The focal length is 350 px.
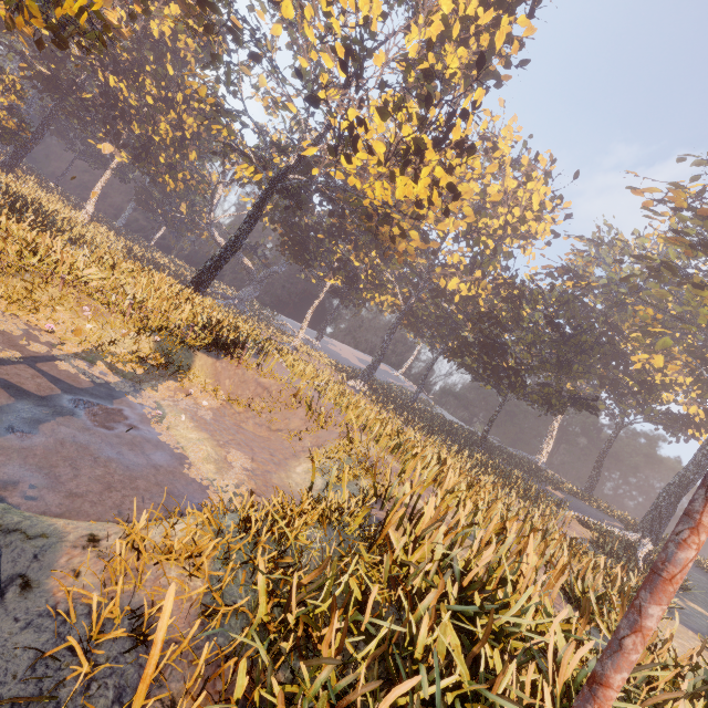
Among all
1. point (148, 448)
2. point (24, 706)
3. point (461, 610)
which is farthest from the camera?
point (148, 448)

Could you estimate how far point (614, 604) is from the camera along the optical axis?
25.9 feet

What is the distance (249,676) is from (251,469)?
5864 millimetres

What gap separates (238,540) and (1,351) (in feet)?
24.8

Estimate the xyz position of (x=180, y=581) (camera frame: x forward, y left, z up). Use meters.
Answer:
(3.71, 1.81, -2.38)

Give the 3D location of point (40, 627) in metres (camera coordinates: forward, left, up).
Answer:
(3.27, 2.90, -2.53)

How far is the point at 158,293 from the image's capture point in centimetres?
1555

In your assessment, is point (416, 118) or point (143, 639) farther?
point (416, 118)

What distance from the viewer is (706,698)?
5973 millimetres

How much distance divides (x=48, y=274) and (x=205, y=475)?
8777 mm

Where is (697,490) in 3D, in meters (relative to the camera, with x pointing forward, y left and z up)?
(2.45, -2.38, -0.95)

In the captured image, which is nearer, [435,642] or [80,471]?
[435,642]

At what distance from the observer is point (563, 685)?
13.3 ft

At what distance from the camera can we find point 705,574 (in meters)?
28.0

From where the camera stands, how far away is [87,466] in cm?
605

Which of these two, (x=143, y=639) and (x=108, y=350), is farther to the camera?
(x=108, y=350)

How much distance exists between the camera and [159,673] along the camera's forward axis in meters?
3.01

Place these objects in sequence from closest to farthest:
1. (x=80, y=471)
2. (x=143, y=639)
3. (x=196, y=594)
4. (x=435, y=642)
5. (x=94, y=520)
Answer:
(x=143, y=639), (x=196, y=594), (x=435, y=642), (x=94, y=520), (x=80, y=471)

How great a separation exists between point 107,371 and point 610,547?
2717cm

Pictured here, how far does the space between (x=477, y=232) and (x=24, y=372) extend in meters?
36.3

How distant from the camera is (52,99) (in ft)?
127

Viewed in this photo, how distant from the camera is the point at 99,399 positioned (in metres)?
8.38

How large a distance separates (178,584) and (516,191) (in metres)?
49.7
